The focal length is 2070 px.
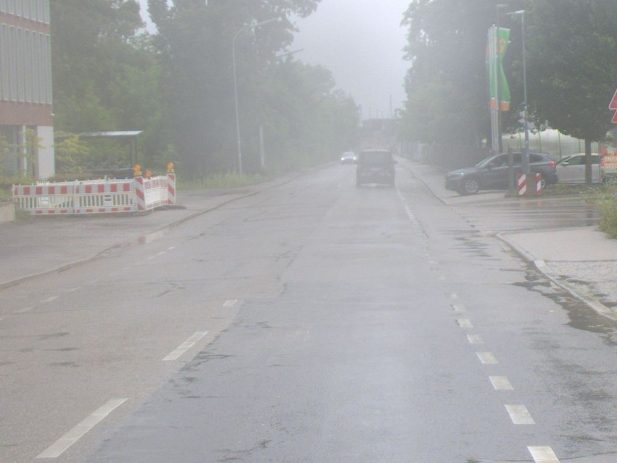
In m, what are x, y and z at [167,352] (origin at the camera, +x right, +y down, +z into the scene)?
(-1.24, 1.05, 18.25)

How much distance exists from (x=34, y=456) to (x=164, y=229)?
53169mm

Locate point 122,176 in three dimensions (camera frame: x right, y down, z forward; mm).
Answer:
(-6381, -1872, 71531)

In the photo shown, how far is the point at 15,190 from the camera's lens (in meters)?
67.7

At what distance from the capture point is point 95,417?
44.6 feet

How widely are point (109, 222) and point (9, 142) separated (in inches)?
599

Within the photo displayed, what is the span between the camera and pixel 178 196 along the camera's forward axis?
6882cm

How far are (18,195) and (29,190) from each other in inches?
93.3

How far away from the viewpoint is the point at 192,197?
70939 millimetres

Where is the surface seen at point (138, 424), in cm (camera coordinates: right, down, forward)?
(-107, 121, 1315)

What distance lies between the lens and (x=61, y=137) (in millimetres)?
77393

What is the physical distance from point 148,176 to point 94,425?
58838 mm

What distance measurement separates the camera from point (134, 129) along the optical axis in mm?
64703

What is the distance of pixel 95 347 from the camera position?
64.1ft

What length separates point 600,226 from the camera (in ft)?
140

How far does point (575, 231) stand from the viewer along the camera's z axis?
42.7m
